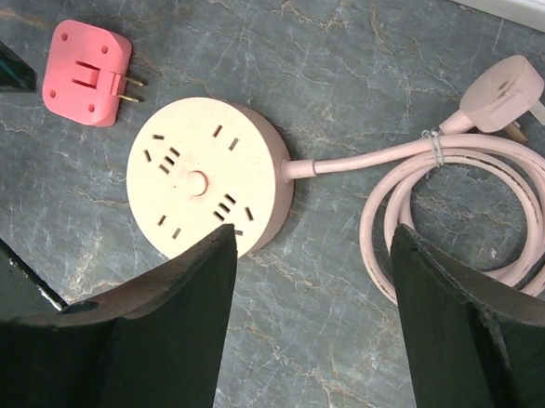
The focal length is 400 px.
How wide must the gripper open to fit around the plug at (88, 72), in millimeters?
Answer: Looks like 60 mm.
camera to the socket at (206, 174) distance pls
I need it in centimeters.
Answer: 23.3 cm.
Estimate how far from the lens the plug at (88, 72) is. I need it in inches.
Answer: Approximately 10.5 in.
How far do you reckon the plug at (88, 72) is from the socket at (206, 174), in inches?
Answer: Close to 4.6 in.
